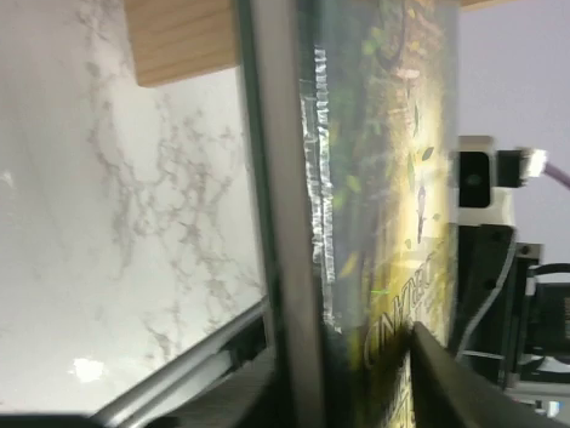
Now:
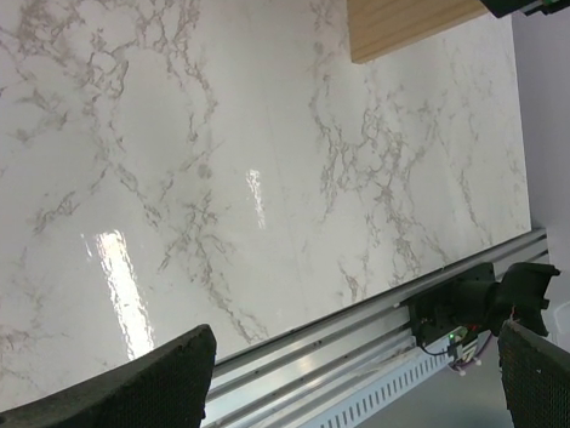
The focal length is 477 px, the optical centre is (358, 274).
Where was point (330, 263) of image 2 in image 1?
[134, 324]
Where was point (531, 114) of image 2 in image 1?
hidden
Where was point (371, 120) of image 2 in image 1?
[168, 152]
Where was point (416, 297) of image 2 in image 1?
[236, 339]
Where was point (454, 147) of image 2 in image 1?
hidden
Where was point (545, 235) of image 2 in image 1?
hidden
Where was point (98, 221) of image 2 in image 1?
out of view
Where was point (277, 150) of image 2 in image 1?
[49, 200]
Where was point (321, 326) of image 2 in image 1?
[131, 400]
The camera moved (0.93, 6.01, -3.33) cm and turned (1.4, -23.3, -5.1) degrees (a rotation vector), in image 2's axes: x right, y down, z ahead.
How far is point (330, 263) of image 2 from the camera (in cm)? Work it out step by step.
Match in image 1: (134, 324)
Lens distortion: small
With the camera's turn undone = (134, 324) rotated by (-1.4, 23.3, 5.1) degrees = (338, 321)
Shift in y = 321 - 263 = 58 px
Pixels from centre = 321 - 274 = 47 px
Depth = (focal length × move down - pixels from centre × move ahead) / shift = (477 × 6.01 - 47 × (-3.33)) / 58 = (2866.77 - (-156.51)) / 58 = 3023.28 / 58 = 52.1 cm
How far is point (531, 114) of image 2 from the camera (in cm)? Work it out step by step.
Match in image 1: hidden, so can't triangulate
Estimated depth ≈ 82.4 cm
